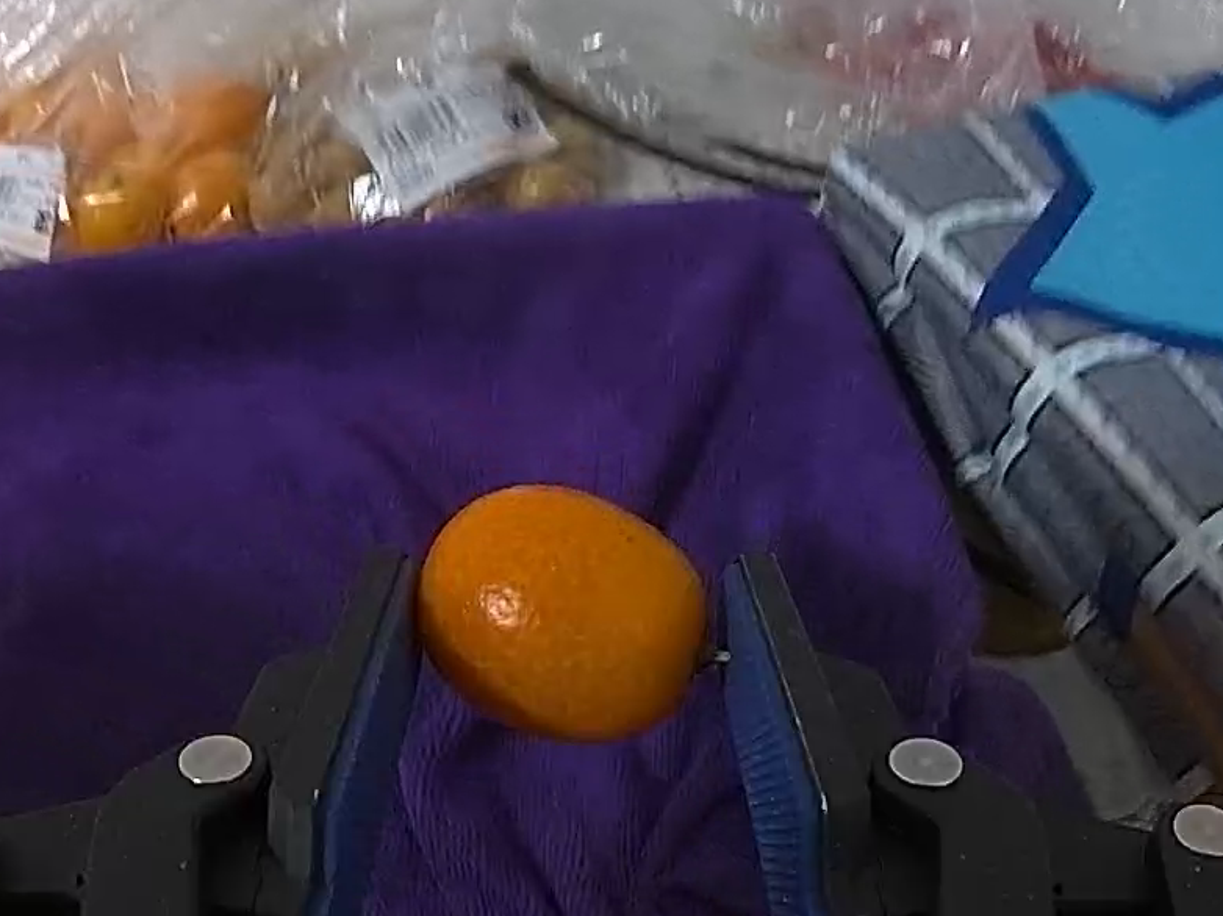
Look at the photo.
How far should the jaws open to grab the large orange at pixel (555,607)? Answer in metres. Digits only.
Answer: 0.033
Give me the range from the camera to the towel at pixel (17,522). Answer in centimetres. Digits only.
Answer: 21.3
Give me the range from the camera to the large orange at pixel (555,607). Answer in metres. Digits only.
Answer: 0.099
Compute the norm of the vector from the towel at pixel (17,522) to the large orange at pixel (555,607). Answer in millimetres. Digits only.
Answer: 180
